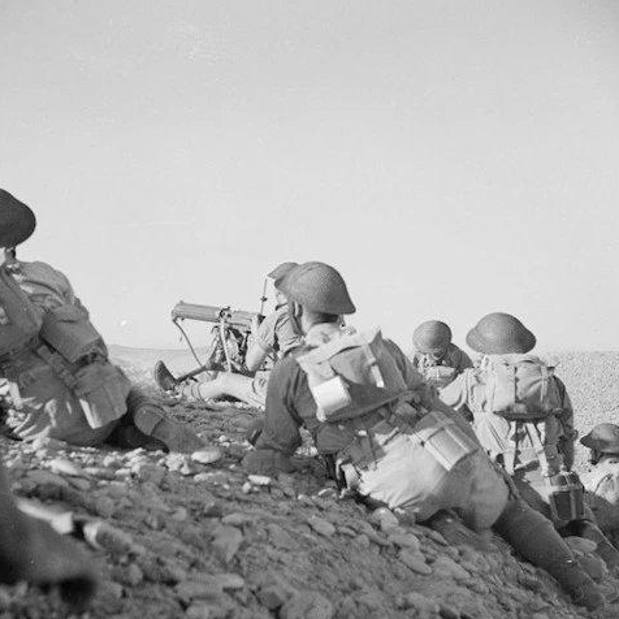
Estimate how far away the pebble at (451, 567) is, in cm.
400.6
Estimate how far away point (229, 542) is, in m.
3.354
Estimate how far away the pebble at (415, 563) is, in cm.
392.6
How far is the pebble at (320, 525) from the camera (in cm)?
386.1
